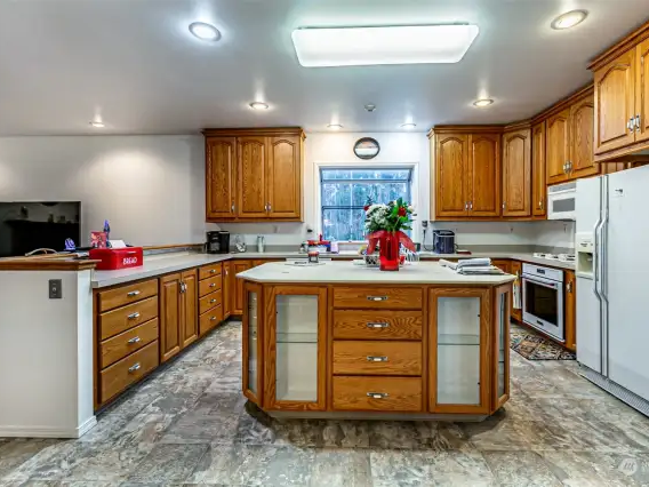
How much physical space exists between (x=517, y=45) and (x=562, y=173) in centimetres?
174

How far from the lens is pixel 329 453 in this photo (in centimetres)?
185

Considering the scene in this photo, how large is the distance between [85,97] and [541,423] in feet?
15.6

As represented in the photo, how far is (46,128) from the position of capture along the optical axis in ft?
16.0

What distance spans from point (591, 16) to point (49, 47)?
3.70m

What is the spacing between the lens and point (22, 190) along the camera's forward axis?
5.32m

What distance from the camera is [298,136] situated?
468 cm

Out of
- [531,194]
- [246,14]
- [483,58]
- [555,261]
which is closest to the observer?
[246,14]

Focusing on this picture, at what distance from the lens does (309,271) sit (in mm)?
2397

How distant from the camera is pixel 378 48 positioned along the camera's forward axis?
265 cm

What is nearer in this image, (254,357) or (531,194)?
(254,357)

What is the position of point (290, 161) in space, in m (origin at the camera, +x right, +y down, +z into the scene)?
(-0.43, -1.07, 4.68)

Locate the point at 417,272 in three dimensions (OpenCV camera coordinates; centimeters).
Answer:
(62, 19, 234)

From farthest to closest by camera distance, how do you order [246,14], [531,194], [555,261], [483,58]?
[531,194] → [555,261] → [483,58] → [246,14]

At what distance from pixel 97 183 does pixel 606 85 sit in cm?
602

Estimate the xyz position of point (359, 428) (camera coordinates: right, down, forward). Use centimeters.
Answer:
(21, 108, 208)

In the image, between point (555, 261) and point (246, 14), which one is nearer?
point (246, 14)

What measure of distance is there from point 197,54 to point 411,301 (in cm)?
240

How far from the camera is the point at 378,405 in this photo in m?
2.07

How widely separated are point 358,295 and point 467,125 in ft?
11.2

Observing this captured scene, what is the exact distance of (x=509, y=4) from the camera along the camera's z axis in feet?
6.79

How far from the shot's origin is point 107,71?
10.1 ft

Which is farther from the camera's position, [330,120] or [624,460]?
[330,120]
